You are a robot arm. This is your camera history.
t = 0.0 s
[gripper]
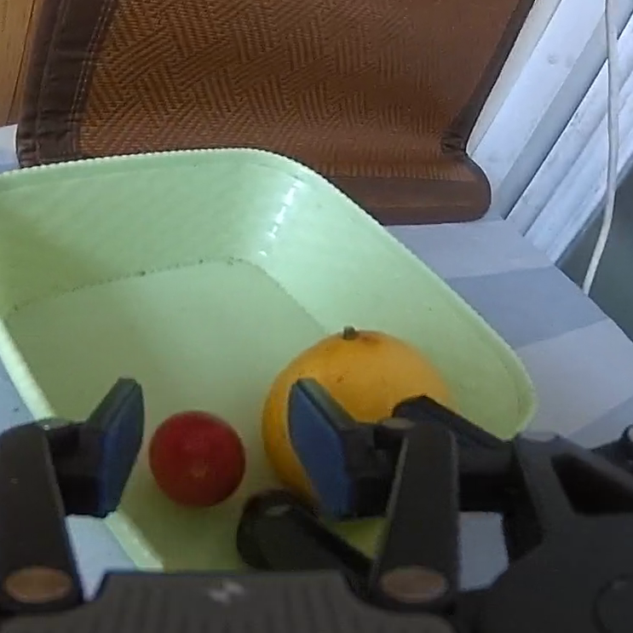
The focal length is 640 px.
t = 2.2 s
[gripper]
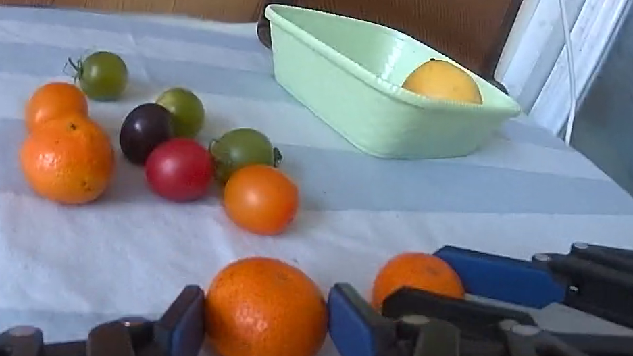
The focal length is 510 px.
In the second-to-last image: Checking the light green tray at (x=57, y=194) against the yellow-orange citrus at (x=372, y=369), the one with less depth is the yellow-orange citrus.
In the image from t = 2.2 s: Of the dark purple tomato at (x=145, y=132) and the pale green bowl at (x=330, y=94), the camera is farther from the pale green bowl.
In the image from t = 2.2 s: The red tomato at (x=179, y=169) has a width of 30 mm.
